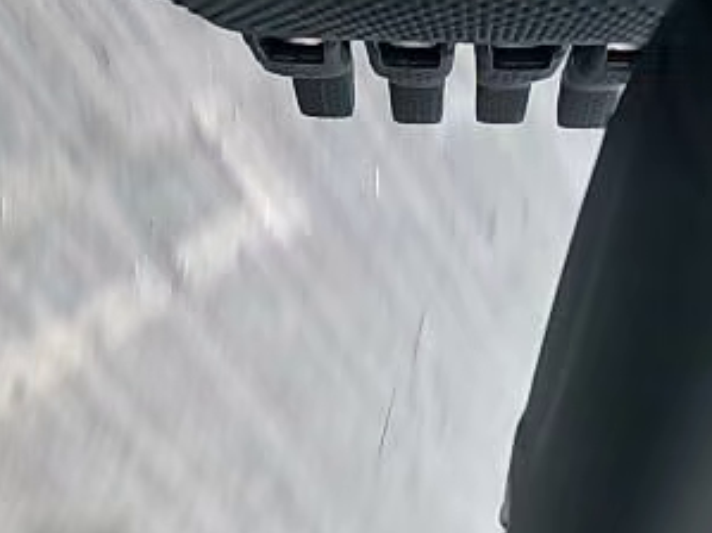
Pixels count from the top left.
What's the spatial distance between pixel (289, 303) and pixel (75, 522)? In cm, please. Approximately 24.6 centimetres.
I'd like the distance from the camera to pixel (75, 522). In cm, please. Roughly 63.1 centimetres from the viewpoint.
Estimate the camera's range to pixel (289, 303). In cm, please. 72.0 centimetres.
